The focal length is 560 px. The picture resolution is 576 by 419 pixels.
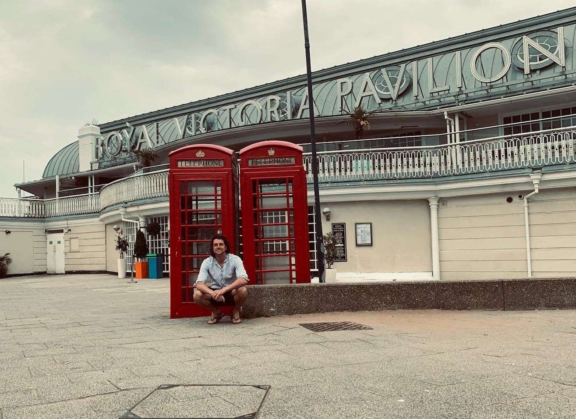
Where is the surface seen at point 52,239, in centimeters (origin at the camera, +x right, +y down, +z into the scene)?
(-1284, 164, 3034)

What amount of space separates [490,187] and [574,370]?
1312 cm

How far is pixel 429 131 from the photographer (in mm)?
21453

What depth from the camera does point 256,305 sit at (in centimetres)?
887

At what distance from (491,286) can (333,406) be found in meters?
5.89

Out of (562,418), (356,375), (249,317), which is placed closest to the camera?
(562,418)

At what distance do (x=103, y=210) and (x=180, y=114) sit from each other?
23.7ft

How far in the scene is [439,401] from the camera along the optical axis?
13.5 ft

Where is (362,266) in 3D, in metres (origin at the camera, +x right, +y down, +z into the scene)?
(2.55, 1.93, 18.94)

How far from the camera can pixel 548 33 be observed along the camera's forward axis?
65.0 ft

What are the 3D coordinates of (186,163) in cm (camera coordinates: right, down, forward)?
(-169, -77, 931)

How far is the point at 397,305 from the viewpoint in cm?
915

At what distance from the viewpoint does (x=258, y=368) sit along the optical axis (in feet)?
17.4

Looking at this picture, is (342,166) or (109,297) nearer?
(109,297)

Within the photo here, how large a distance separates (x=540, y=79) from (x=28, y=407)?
1928 cm

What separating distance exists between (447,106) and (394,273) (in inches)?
253

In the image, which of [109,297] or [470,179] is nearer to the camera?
[109,297]

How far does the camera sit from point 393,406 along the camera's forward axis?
402 centimetres

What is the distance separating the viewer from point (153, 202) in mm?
21281

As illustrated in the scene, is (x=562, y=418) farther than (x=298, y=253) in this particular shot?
No

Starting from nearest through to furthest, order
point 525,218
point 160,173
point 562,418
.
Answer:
1. point 562,418
2. point 525,218
3. point 160,173

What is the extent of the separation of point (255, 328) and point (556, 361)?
12.8 ft

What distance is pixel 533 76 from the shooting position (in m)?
19.4
